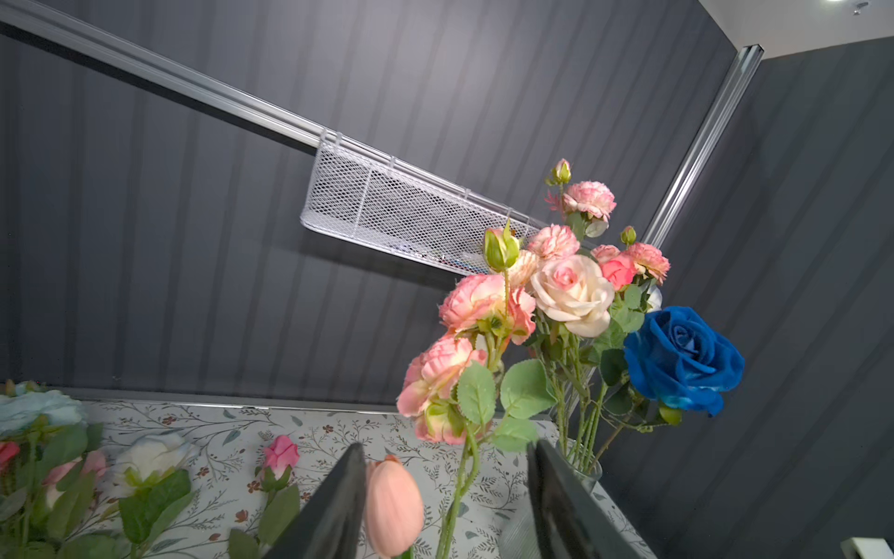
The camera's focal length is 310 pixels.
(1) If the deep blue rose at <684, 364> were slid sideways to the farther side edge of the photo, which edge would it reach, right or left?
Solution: left
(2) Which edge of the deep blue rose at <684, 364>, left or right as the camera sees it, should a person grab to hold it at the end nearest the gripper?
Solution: left
